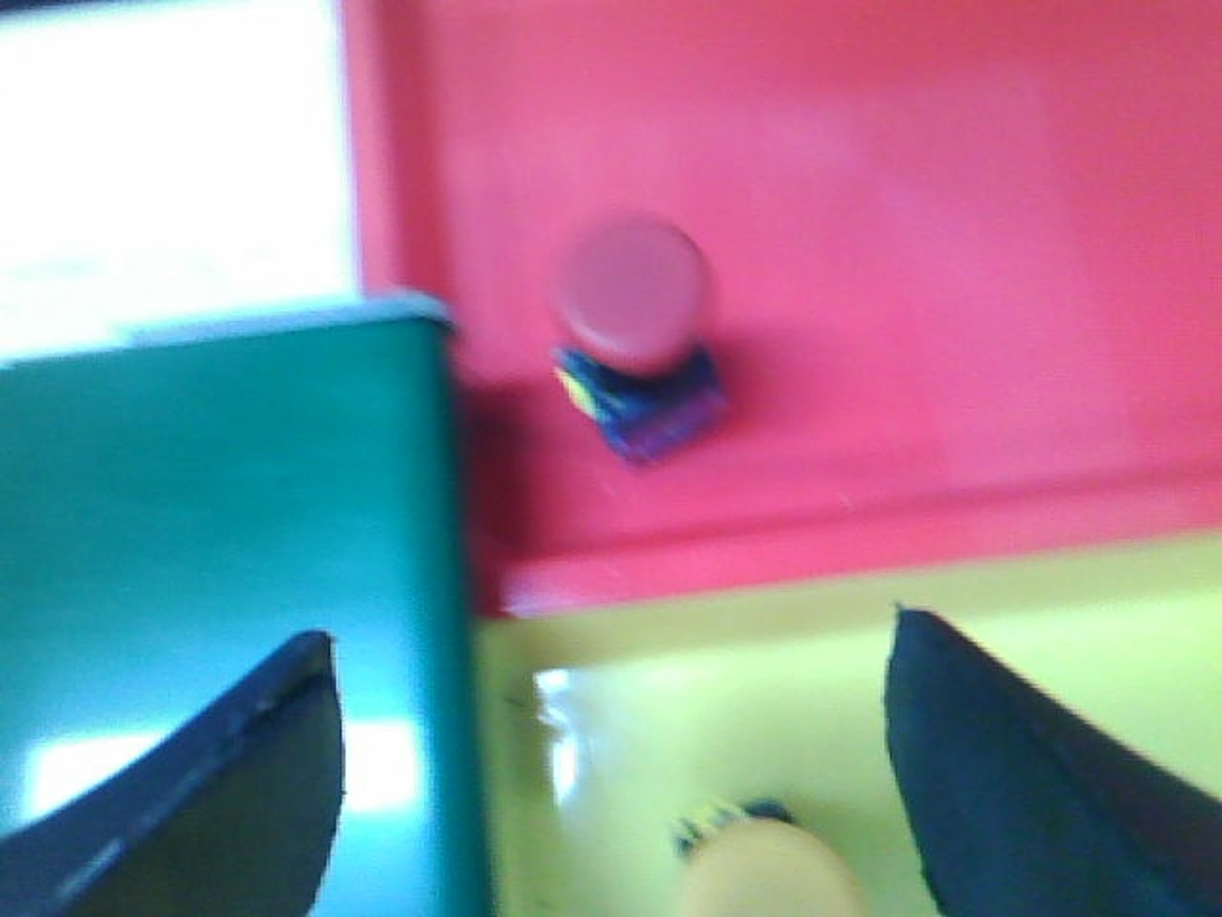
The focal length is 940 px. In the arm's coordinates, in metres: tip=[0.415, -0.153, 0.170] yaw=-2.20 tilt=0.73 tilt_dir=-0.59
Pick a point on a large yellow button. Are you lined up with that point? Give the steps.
Large yellow button: pixel (760, 868)
Going straight down, the gripper lands at: (652, 755)
Offset right in the picture ≈ 0.022 m
Offset up in the picture ≈ -0.024 m
Picture right, in the arm's axes = (cos(yaw), sin(yaw)) = (cos(-2.20), sin(-2.20)) = (-0.589, -0.808)
Picture up, in the arm's axes = (-sin(yaw), cos(yaw)) = (0.808, -0.589)
Move = offset right × picture right + offset up × picture up = 0.022 × (-0.589, -0.808) + (-0.024) × (0.808, -0.589) = (-0.032, -0.004) m
New position = tip + move = (0.415, -0.153) + (-0.032, -0.004) = (0.383, -0.157) m
Length of the move = √((-0.032)² + (-0.004)²) = 0.032 m
Lined up (within 0.02 m)? 0.032 ≥ 0.02, so no
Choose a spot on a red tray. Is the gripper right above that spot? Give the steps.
Red tray: pixel (951, 205)
Going straight down, the gripper lands at: (652, 755)
Offset right in the picture ≈ 0.102 m
Offset up in the picture ≈ 0.164 m
Picture right, in the arm's axes = (cos(yaw), sin(yaw)) = (cos(-2.20), sin(-2.20)) = (-0.589, -0.808)
Picture up, in the arm's axes = (-sin(yaw), cos(yaw)) = (0.808, -0.589)
Move = offset right × picture right + offset up × picture up = 0.102 × (-0.589, -0.808) + 0.164 × (0.808, -0.589) = (0.072, -0.179) m
New position = tip + move = (0.415, -0.153) + (0.072, -0.179) = (0.487, -0.332) m
Length of the move = √(0.072² + (-0.179)²) = 0.193 m
Lined up (within 0.02 m)? 0.193 ≥ 0.02, so no
